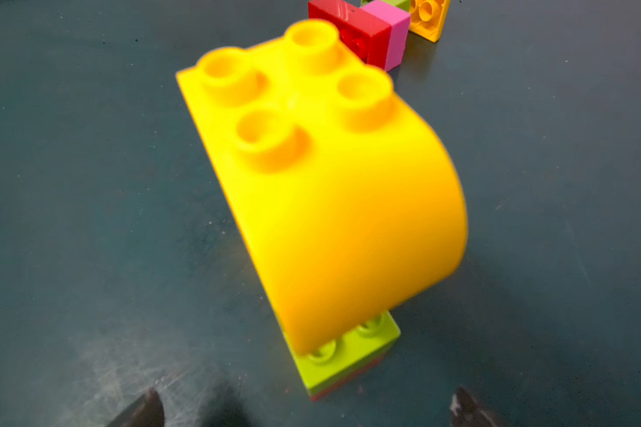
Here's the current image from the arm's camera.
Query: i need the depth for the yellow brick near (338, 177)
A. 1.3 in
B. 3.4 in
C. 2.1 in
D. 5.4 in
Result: C
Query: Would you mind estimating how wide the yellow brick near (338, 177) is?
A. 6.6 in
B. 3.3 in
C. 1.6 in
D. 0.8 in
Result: C
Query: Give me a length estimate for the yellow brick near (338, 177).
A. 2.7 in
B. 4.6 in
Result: A
